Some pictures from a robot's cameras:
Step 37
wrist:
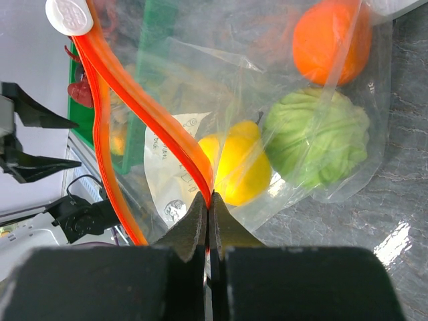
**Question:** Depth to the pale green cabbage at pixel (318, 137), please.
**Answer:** 21.8 centimetres

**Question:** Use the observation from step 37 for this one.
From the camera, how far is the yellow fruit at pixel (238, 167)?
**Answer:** 25.3 centimetres

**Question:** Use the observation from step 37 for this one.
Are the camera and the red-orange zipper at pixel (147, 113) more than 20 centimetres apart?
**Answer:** nope

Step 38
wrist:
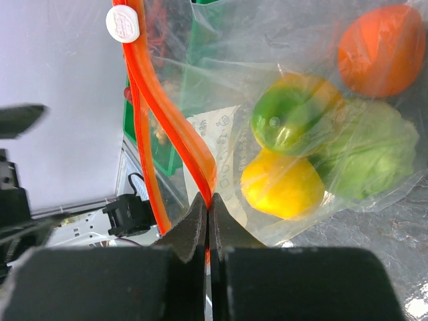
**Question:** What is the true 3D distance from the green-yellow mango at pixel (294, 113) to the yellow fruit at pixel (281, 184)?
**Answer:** 6.6 centimetres

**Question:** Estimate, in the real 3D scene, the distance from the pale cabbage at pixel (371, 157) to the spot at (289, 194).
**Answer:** 9.6 centimetres

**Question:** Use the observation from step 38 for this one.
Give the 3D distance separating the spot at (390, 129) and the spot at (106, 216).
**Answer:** 51.0 centimetres

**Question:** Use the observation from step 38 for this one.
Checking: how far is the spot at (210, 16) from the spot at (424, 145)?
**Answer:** 32.6 centimetres

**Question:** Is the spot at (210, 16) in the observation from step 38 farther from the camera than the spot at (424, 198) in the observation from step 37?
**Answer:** yep

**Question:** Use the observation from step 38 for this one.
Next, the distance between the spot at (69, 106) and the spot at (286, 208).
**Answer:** 65.0 centimetres

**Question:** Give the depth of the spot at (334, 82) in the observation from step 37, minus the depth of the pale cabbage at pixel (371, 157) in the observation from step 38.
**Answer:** -4.3 centimetres

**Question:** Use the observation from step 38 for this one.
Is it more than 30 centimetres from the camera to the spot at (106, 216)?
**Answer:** yep

